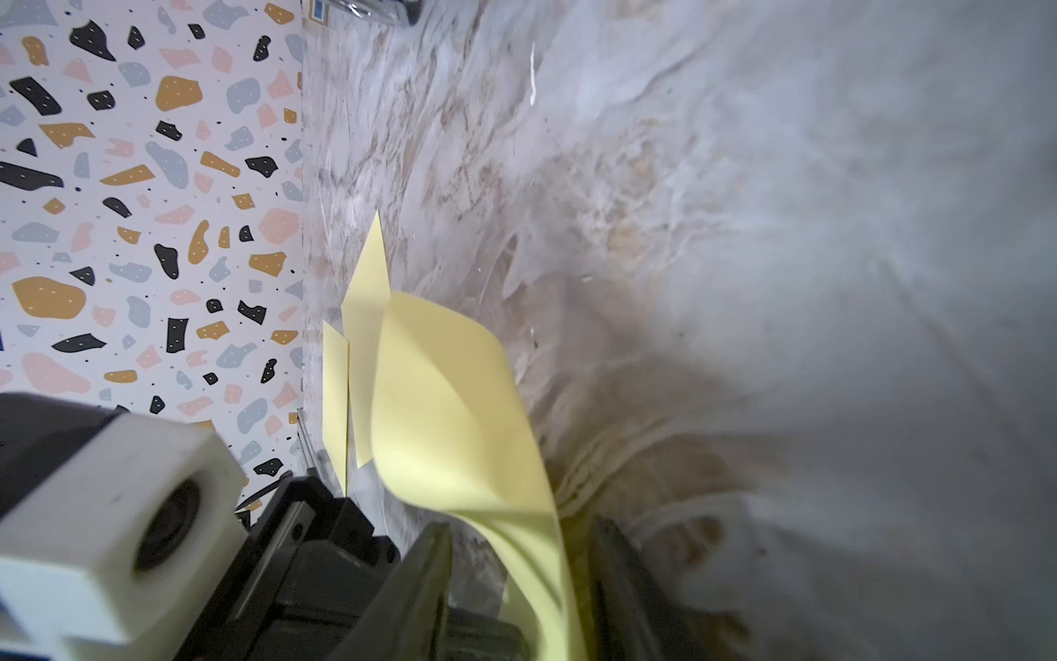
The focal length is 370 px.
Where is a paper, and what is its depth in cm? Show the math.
Position in the image: (336, 345)
Opposite edges: (334, 468), (336, 329)
Size in the image = √((336 - 334)² + (468 - 329)²) = 139 px
Actual size ≈ 14.3 cm
Distance from the camera = focal length × actual size / size in the image = 370 × 14.3 / 139 = 38.1 cm
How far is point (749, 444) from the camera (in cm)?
6.9
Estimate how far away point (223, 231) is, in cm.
60.7
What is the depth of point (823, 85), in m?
0.059
